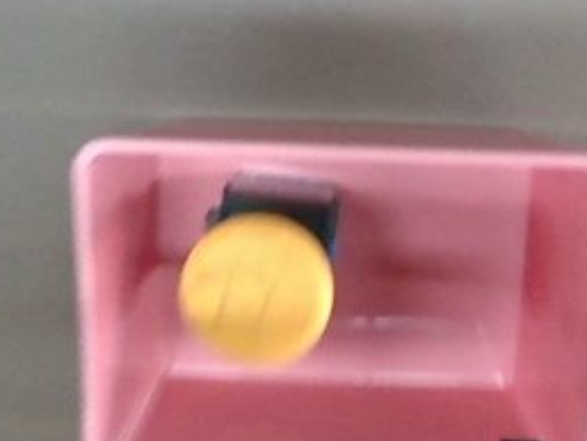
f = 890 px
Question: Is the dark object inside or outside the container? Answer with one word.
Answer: Inside

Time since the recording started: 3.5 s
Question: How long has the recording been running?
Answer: The recording has been running for 3.5 seconds.

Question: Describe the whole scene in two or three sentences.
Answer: A pink open container with straight sides sits against a plain grey background. Near its upper left corner is a round yellow piece with a small dark object partly hidden behind it. The picture is somewhat blurry.

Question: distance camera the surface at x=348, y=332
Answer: Close to 31.6 centimeters.

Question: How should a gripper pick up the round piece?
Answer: Grip it gently by its sides.

